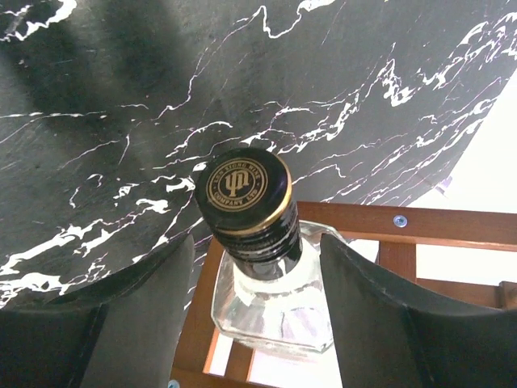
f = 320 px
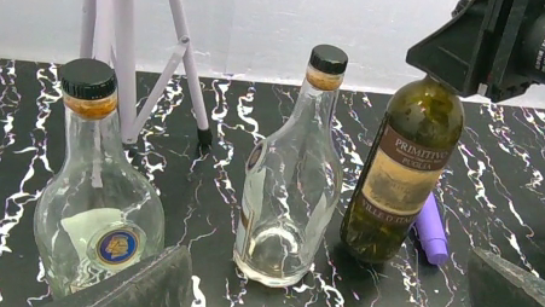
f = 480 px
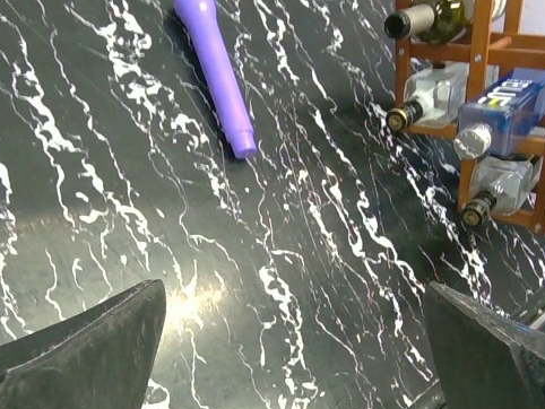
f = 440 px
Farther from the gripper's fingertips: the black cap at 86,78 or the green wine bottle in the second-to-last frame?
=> The green wine bottle
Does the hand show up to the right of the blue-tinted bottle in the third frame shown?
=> No
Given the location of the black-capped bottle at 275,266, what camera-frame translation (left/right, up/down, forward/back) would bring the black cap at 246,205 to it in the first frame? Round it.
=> 0.01 metres right, 0.02 metres down, 0.03 metres forward
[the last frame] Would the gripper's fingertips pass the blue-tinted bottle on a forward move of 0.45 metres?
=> Yes
